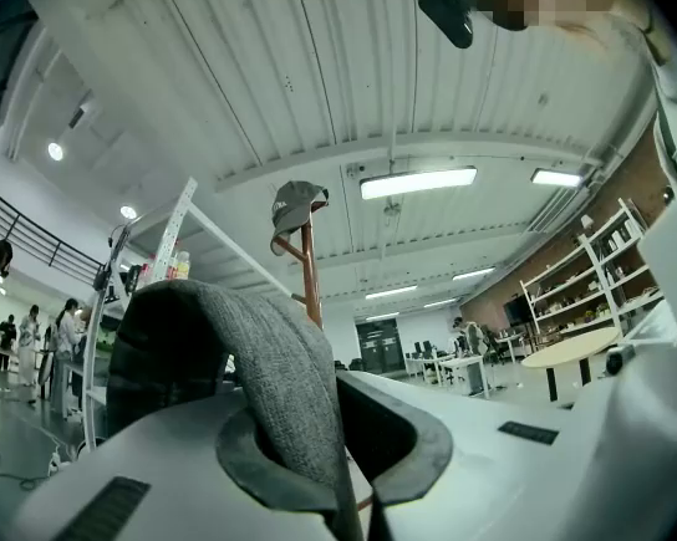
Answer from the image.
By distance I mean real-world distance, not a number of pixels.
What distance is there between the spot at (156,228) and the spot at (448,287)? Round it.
18 ft

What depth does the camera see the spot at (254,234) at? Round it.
8 ft

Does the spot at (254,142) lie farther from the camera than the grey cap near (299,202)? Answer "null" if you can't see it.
yes

